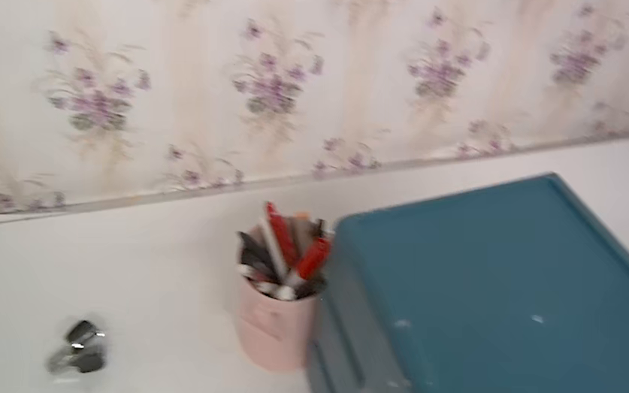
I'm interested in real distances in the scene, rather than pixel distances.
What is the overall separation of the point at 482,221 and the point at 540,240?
0.041 meters

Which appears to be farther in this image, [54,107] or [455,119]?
[455,119]

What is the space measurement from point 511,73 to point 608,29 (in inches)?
5.55

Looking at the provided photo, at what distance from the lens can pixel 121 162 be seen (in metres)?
0.642

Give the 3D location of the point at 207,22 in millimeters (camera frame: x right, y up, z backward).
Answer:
(-120, 181, -549)

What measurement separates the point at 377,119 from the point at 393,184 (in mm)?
93

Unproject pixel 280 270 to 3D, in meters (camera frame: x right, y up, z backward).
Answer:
(-0.035, -0.068, -0.498)

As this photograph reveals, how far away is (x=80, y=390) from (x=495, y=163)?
24.58 inches

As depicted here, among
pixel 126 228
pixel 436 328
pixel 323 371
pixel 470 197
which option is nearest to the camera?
pixel 436 328

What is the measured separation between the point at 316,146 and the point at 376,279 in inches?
15.09

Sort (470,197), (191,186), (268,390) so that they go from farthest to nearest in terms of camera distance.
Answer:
(191,186)
(268,390)
(470,197)

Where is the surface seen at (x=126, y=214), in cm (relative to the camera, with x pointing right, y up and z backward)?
(-24.3, -2.1, -63.6)

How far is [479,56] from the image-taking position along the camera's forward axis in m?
0.670

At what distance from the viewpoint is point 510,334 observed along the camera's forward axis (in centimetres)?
32.1

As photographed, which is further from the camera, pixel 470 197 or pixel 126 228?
pixel 126 228

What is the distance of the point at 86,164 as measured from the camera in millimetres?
629

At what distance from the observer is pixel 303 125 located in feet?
2.217

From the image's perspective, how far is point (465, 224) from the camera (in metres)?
0.378

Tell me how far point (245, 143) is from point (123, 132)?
6.12 inches

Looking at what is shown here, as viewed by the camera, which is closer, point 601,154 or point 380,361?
point 380,361

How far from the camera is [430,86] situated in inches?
26.90

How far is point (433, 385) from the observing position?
0.963ft

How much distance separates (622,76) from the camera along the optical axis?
78.0 cm
